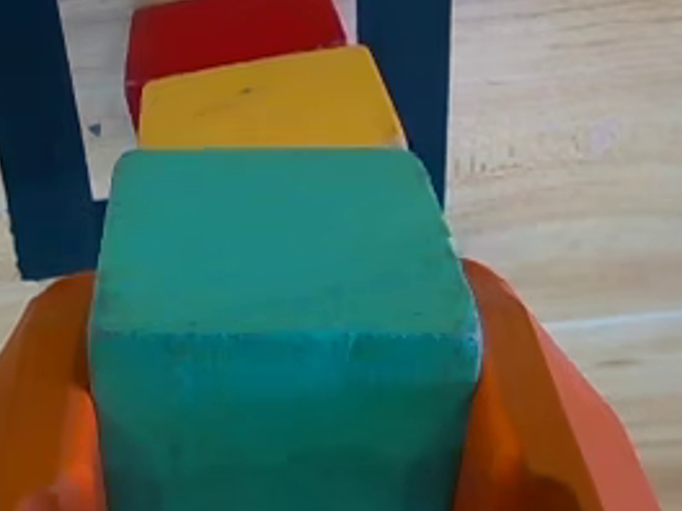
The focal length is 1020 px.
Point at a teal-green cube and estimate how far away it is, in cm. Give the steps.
Pixel: (282, 321)
Edge pixels: (91, 358), (479, 358)
Size in the image = 479 − 91 = 388 px
Actual size ≈ 4.1 cm
Depth = focal length × actual size ÷ size in the image = 1020 × 4.1 ÷ 388 = 10.8 cm
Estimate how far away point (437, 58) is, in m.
0.22
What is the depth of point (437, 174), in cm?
23.5
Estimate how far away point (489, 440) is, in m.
0.11
